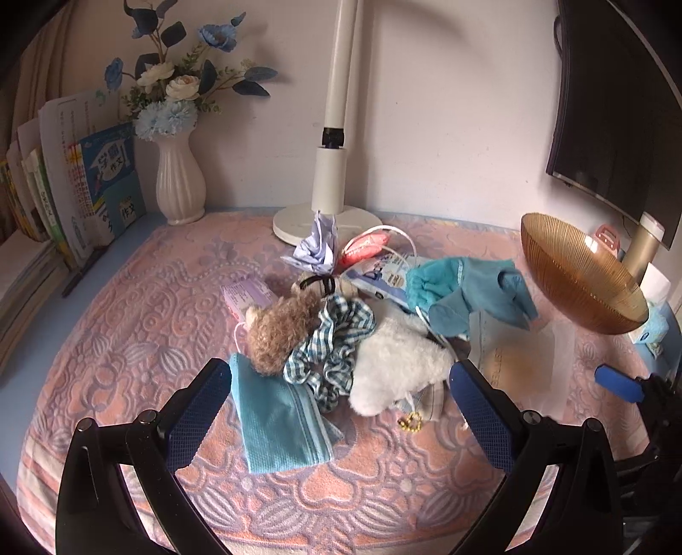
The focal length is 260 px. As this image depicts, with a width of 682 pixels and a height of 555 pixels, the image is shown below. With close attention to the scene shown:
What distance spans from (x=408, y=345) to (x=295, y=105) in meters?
0.388

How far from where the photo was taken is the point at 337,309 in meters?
0.169

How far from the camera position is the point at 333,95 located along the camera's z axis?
0.955 ft

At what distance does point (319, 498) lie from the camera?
0.120m

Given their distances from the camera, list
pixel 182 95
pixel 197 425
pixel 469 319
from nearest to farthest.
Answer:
pixel 197 425 < pixel 469 319 < pixel 182 95

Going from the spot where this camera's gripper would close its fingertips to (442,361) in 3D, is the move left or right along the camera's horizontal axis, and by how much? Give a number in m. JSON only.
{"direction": "right", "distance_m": 0.069}

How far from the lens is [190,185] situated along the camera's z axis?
355 mm

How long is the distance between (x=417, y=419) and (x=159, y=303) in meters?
0.260

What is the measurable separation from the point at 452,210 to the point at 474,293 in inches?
13.11

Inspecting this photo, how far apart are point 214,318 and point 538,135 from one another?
2.033 ft

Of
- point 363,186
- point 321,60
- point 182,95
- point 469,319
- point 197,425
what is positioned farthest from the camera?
point 363,186

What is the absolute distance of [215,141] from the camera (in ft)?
1.211

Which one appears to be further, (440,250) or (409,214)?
(409,214)

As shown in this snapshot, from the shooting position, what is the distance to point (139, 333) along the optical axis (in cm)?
19.3

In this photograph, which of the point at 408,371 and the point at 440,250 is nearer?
the point at 408,371

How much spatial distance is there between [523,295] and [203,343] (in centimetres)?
26.7

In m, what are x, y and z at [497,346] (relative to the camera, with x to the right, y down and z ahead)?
(0.111, 0.042, 0.155)

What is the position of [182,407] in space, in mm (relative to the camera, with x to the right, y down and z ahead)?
(-50, 40, 67)

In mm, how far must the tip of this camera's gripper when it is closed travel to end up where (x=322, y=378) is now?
42

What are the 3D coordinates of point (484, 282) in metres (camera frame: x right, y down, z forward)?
(0.110, -0.002, 0.175)

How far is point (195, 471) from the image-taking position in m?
0.118

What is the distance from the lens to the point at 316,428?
13.7 cm

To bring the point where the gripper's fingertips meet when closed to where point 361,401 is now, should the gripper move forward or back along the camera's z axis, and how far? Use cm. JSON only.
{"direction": "forward", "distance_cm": 2.1}

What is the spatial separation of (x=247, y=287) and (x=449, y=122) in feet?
1.343

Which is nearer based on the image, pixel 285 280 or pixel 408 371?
pixel 408 371

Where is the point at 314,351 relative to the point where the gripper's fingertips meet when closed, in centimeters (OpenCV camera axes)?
(-1.4, 0.6, 2.5)

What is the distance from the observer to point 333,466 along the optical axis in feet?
0.449
